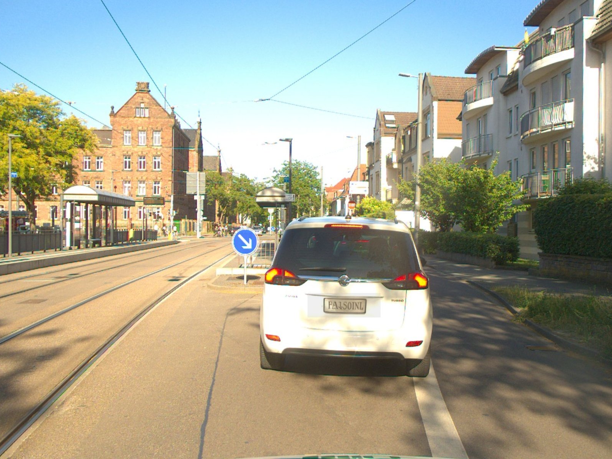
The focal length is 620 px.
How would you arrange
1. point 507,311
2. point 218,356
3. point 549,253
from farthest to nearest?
point 549,253 → point 507,311 → point 218,356

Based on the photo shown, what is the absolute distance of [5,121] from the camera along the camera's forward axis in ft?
175

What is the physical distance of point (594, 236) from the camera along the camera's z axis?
16.2 meters

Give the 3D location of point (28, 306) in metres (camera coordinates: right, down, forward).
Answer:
(-5.28, 1.41, 11.90)

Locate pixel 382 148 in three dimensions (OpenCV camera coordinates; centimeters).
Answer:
(834, -840, 6685)

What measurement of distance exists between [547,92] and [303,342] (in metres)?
25.9

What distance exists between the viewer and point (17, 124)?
174ft

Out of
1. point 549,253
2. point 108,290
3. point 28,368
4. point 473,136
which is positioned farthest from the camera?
point 473,136

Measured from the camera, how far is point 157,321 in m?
10.1

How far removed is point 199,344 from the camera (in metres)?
8.12

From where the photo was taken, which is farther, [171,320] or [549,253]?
[549,253]

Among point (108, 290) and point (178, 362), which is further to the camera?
point (108, 290)

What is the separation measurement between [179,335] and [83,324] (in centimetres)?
190

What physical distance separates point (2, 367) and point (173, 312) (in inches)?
178

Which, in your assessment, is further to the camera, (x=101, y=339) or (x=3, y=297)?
(x=3, y=297)

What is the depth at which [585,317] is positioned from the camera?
8597mm

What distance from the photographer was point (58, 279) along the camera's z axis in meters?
18.2

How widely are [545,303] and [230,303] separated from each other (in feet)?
19.4

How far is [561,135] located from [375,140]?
44.7 meters

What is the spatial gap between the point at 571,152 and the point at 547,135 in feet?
8.49

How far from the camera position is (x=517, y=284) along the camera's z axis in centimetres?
1657

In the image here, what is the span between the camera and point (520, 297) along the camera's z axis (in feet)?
43.0

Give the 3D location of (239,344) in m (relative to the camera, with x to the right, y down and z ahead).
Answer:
(-0.87, 1.43, 8.10)
